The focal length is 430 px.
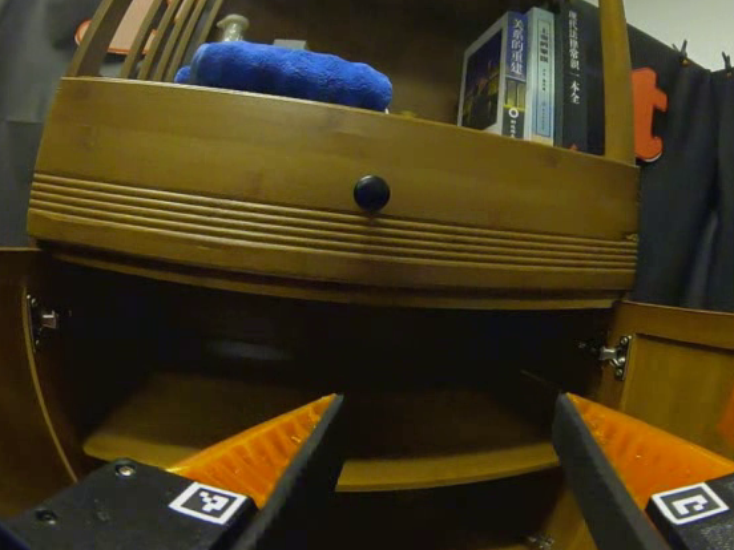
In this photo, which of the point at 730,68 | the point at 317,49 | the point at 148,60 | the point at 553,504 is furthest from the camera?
the point at 730,68

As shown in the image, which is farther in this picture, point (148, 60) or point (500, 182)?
point (148, 60)

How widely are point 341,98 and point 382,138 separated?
57mm

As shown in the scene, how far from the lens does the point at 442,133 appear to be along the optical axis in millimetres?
306

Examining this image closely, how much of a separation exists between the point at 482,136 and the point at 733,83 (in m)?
1.031

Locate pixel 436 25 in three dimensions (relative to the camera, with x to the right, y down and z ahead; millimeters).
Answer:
(99, -469, 588)

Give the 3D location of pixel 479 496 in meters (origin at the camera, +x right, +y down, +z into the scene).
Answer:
(0.161, 0.436, 0.618)

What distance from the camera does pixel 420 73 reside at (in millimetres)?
593

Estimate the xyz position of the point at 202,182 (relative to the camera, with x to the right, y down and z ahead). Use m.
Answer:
(-0.119, -0.068, 0.280)

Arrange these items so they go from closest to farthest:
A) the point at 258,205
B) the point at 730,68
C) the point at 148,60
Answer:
1. the point at 258,205
2. the point at 148,60
3. the point at 730,68

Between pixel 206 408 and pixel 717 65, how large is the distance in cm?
158.3

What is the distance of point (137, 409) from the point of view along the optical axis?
385 millimetres

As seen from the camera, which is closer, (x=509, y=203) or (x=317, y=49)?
(x=509, y=203)

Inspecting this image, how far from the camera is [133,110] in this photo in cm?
26.4

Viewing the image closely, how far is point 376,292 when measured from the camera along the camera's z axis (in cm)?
31.5

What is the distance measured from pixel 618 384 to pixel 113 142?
478 mm

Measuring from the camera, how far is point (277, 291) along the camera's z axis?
0.304m

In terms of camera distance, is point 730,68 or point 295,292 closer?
point 295,292

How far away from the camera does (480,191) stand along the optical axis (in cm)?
31.4

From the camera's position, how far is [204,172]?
27.9cm

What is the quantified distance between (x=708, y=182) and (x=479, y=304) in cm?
88.8

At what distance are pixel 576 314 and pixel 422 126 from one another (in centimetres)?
26.7

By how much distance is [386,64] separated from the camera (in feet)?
1.917
